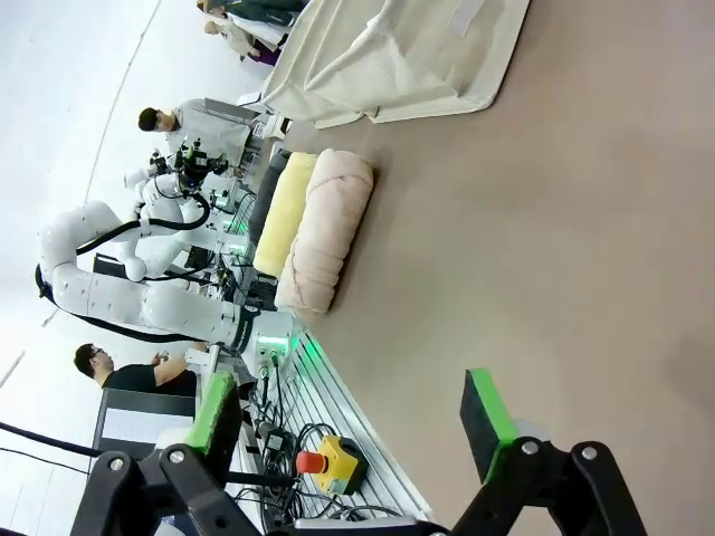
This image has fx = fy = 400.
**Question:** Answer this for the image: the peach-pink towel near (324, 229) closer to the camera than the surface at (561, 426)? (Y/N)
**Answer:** N

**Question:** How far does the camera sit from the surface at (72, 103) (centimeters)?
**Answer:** Its depth is about 365.6 cm.

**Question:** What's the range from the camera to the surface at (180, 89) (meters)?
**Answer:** It's about 4.168 m away.

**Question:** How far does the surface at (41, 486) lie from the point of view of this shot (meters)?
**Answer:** Roughly 2.157 m.

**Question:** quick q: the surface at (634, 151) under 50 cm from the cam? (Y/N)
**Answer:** Y

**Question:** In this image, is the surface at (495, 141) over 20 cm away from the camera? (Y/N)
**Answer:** Y

